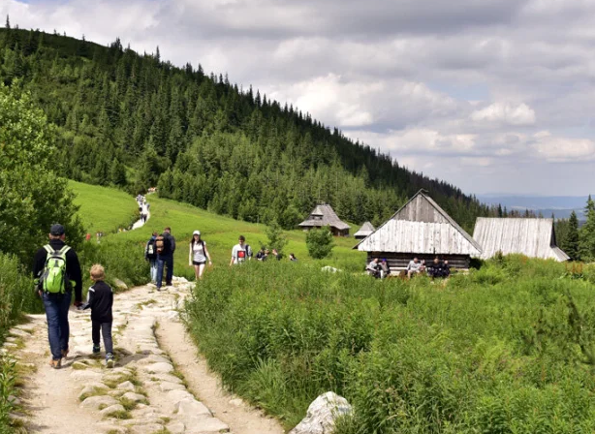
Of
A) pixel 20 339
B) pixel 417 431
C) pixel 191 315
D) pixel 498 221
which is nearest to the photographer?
pixel 417 431

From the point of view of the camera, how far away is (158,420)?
22.3ft

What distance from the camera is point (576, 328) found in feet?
27.5

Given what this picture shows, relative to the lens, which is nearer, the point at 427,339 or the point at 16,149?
the point at 427,339

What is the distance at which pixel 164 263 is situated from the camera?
18.6 m

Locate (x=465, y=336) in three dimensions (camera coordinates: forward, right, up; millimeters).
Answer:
(8346, 2646, -1885)

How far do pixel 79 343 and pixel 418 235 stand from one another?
95.2 ft

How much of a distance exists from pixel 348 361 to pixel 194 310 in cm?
600

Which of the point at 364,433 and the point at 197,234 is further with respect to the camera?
the point at 197,234

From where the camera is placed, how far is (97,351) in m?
9.37

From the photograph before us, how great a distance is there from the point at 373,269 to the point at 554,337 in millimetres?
21322

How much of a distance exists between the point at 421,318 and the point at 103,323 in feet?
17.4

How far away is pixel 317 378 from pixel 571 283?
12.9 meters

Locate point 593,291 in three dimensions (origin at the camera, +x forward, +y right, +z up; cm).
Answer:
(1505, 847, -212)

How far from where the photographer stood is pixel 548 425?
418cm

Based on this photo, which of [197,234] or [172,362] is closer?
[172,362]

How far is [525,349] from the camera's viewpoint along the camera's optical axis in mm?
8283

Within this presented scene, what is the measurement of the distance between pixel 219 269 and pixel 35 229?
25.3 feet

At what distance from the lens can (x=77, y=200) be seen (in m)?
63.4

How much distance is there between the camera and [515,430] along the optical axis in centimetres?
412

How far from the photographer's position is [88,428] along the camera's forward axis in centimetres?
627

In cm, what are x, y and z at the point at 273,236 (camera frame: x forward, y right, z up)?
(3905, -170, -145)

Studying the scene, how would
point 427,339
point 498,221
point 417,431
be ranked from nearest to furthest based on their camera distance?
1. point 417,431
2. point 427,339
3. point 498,221
